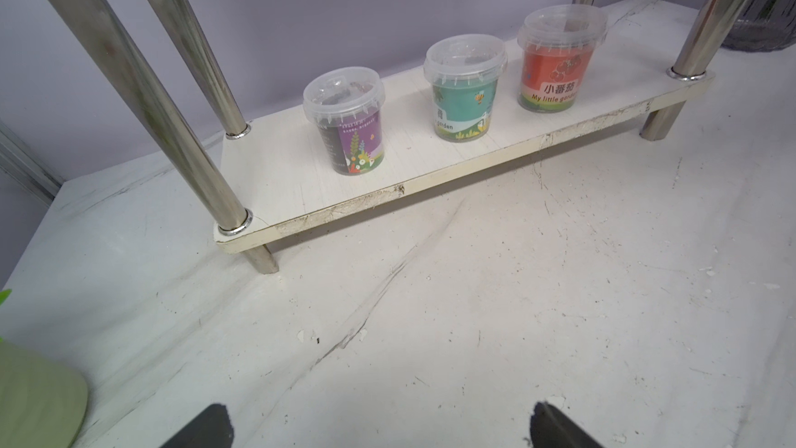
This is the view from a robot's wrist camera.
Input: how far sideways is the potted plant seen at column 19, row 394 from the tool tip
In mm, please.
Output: left 249
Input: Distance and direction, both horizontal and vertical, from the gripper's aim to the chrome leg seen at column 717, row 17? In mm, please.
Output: right 290, then up 135
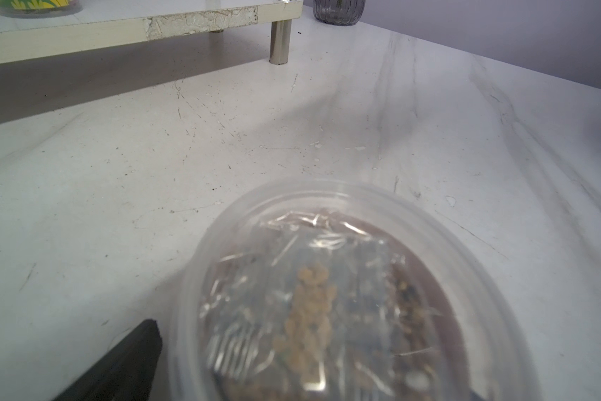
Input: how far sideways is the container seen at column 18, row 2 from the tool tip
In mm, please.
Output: left 169
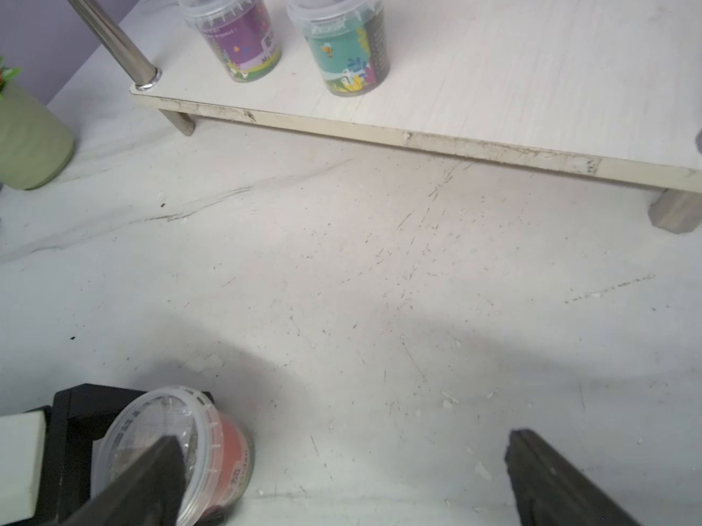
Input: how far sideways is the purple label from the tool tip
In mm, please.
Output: left 84
